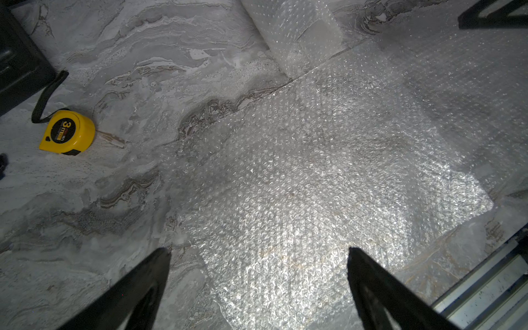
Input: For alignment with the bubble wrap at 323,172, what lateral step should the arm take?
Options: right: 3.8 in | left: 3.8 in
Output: right: 3.8 in
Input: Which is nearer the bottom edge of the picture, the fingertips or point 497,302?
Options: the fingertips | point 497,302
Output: point 497,302
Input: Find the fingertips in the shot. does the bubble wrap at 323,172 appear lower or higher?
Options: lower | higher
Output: higher
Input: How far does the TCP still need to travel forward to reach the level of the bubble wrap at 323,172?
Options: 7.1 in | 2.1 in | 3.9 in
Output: 7.1 in
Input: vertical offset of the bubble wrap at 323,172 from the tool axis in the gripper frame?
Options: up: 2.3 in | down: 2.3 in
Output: down: 2.3 in
